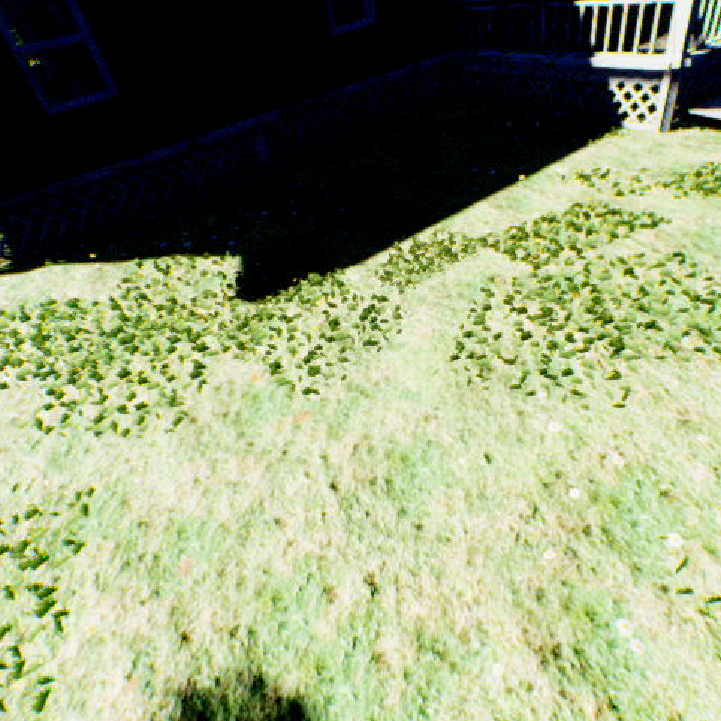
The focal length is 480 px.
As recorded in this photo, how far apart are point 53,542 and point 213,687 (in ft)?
5.60

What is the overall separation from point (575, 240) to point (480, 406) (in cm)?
249

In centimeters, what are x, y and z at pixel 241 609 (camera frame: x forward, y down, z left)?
(295, 148, 70)

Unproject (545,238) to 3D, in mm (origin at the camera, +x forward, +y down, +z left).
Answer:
(5381, -1416, -2145)

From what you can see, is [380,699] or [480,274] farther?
[480,274]

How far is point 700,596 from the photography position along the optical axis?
2.55 m

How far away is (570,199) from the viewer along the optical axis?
6.37 metres

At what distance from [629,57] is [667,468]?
24.7ft

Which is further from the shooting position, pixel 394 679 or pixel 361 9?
pixel 361 9

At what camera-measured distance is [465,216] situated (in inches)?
261

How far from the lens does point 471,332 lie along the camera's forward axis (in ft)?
14.0

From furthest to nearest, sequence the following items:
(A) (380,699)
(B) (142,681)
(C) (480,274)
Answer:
(C) (480,274)
(B) (142,681)
(A) (380,699)

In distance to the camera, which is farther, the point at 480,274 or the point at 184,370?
the point at 480,274

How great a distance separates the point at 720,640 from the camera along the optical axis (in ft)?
7.89

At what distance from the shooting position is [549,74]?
873 centimetres

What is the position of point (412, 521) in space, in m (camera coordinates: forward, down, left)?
(3.16, 1.04, -0.35)

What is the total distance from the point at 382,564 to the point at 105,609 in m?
1.74

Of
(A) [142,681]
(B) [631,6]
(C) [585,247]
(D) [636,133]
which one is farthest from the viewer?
(B) [631,6]

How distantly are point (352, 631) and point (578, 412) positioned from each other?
7.07ft

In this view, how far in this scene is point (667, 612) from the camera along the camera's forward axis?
99.7 inches

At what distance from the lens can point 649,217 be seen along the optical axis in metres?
5.02

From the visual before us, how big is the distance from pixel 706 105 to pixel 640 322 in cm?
611

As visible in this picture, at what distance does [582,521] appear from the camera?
9.67ft
